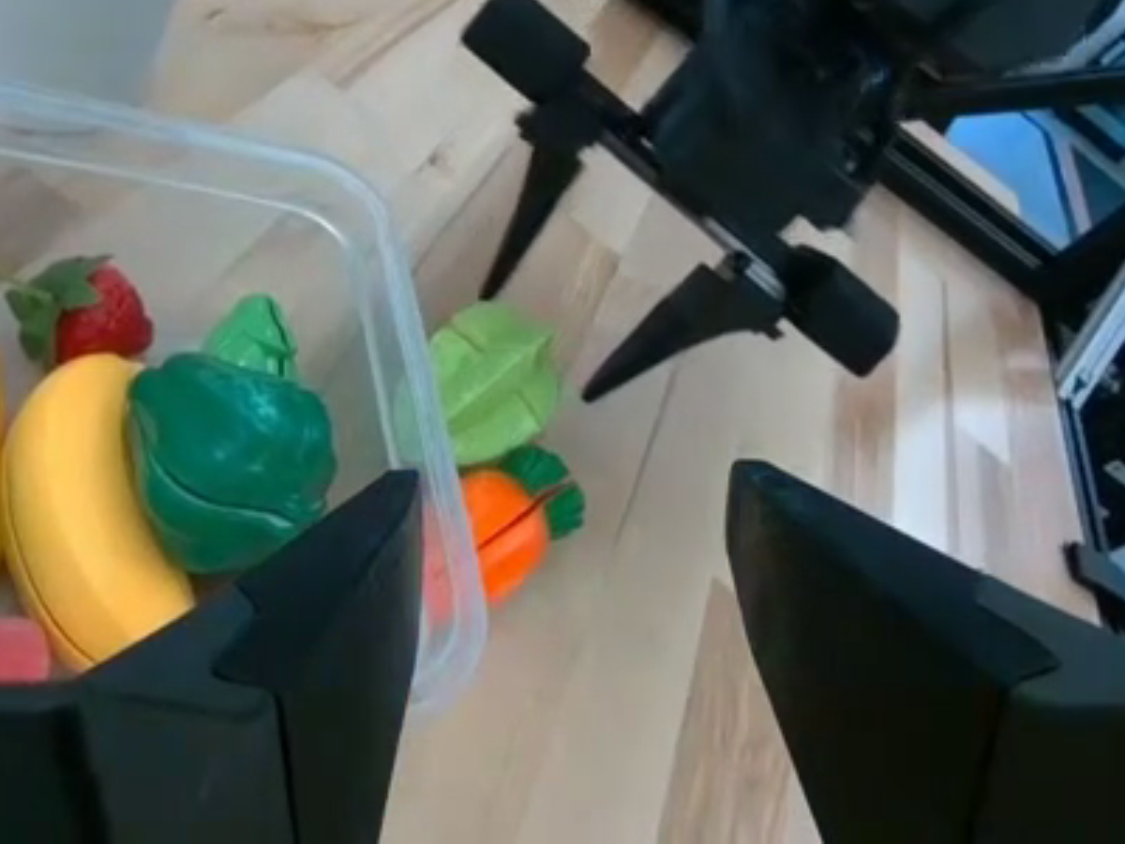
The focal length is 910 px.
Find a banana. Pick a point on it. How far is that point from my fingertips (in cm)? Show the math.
Where the fingertips would meet: at (571, 506), depth ~ 11.0 cm
Banana: at (88, 507), depth ~ 21.4 cm
Ahead = object depth - fingertip depth = 21.4 - 11.0 = 10.4 cm
Right of the fingertips ~ -10.4 cm
Down from the fingertips ~ 1.9 cm
Distance = sqrt(ahead**2 + right**2 + down**2) = sqrt(10.4**2 + (-10.4)**2 + 1.9**2) = 14.8 cm
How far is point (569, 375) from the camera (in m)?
0.38
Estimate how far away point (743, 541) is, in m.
0.10
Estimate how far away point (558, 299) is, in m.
0.41
